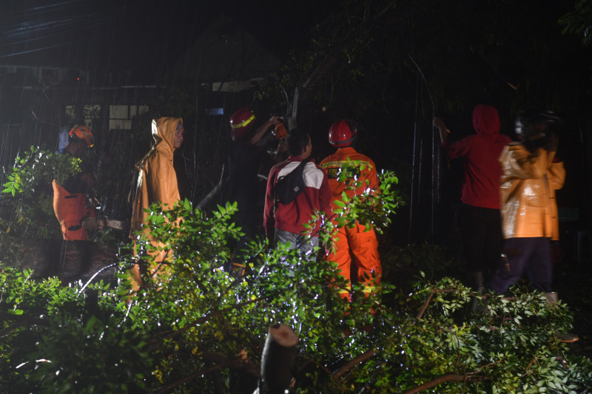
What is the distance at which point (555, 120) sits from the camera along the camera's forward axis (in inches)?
158

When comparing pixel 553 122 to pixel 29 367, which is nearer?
pixel 29 367

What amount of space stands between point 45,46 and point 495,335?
43.6 feet

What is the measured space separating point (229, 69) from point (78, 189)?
8.55 metres

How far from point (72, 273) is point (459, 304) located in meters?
5.09

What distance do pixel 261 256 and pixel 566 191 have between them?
299 inches

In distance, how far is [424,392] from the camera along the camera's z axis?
8.49 ft

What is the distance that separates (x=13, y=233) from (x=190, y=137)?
137 inches

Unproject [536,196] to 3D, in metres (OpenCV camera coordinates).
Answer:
(2.01, -0.01, 4.13)

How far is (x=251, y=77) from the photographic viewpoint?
40.9 ft

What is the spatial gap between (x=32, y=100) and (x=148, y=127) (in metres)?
7.56

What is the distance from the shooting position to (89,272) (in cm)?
725

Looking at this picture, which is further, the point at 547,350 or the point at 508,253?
the point at 508,253

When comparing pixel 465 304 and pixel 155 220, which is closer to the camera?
pixel 155 220

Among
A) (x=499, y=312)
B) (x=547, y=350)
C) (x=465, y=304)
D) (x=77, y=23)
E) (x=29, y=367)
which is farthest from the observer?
(x=77, y=23)

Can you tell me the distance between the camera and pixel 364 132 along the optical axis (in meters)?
7.39

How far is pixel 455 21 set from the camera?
20.5 ft

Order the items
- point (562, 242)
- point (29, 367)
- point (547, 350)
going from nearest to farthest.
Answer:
point (29, 367)
point (547, 350)
point (562, 242)

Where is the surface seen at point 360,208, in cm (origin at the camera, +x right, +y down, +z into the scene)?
(36, 6, 275)

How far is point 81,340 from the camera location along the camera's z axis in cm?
172

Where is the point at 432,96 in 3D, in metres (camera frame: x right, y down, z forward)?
(1.89, -1.39, 6.82)

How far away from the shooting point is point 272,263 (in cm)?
267

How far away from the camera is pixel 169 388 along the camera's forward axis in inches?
81.3
